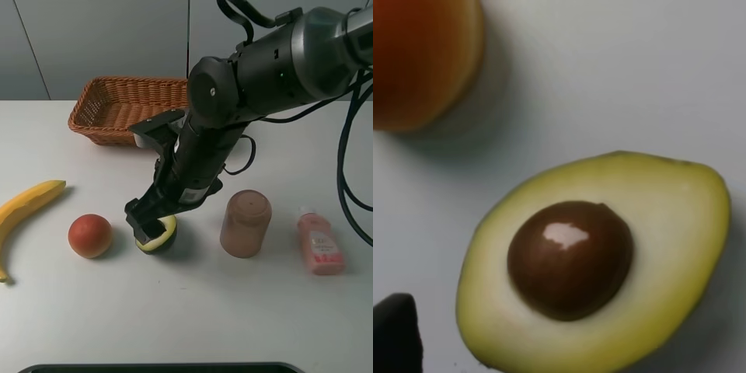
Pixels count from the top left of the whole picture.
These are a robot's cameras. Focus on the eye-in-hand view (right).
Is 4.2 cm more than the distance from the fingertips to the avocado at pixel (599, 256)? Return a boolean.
true
